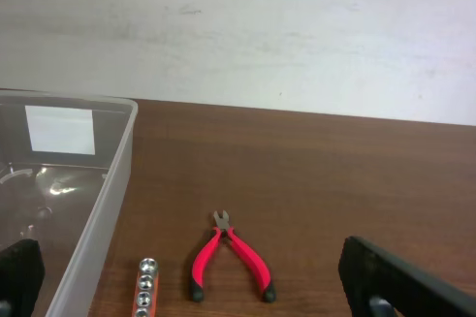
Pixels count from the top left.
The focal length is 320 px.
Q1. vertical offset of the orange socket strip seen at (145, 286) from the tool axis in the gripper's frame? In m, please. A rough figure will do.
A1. 0.15 down

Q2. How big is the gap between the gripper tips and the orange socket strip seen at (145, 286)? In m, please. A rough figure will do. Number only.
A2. 0.19

